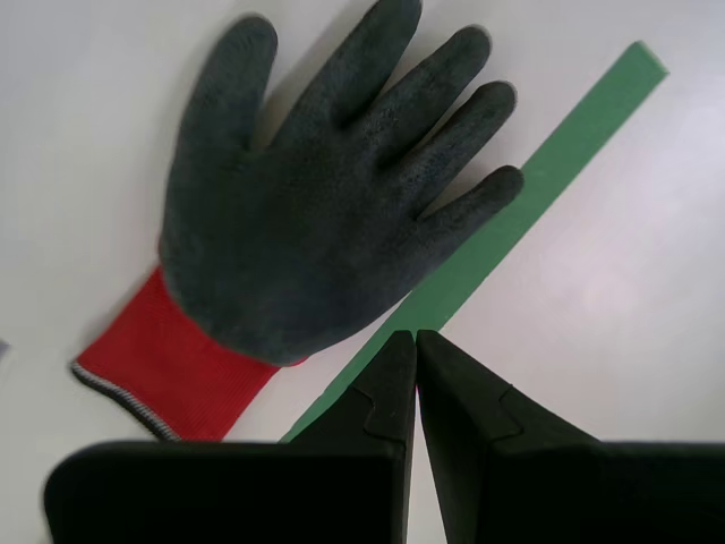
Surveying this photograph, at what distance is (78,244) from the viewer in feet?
0.703

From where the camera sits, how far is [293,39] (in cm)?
20.6

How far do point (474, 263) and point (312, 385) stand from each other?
10.7 cm

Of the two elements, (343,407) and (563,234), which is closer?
(343,407)

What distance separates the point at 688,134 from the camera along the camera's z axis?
22.8cm

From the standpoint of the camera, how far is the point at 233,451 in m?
0.034

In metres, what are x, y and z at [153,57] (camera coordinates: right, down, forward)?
(-0.098, -0.100, 0.203)

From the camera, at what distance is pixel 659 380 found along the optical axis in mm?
251

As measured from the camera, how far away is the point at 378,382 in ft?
0.241

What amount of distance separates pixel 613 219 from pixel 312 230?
161 mm

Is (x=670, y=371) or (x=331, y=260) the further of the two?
(x=670, y=371)

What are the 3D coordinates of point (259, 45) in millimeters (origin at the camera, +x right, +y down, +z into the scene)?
(-44, -97, 187)

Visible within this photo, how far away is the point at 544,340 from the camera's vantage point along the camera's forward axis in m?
0.241

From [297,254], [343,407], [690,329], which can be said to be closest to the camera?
[343,407]

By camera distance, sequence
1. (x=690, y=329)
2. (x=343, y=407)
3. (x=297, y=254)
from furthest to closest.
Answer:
1. (x=690, y=329)
2. (x=297, y=254)
3. (x=343, y=407)

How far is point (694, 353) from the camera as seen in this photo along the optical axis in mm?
250

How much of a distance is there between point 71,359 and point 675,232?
324 mm

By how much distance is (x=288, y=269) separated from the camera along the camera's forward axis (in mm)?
190

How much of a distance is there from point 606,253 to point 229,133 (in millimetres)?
200

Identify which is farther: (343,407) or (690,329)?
(690,329)

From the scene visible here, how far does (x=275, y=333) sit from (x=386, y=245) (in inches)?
2.54

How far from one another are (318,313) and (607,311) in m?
0.160

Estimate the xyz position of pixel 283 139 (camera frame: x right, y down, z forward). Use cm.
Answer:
(-3.5, -5.7, 19.0)
